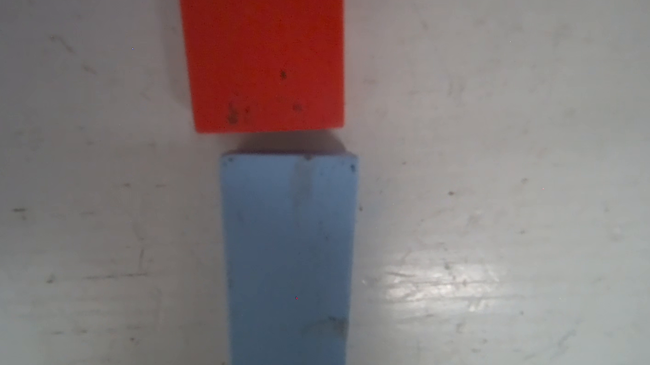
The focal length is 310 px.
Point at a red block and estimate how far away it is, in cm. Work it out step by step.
Pixel: (263, 7)
Endpoints: (185, 44), (343, 42)
Apparent size = √((343 − 185)² + (44 − 42)²) = 158 px
Actual size ≈ 3.0 cm
Distance = focal length × actual size ÷ apparent size = 310 × 3.0 ÷ 158 = 5.9 cm
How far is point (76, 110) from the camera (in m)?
0.07
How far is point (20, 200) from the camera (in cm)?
7.9
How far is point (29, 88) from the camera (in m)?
0.07
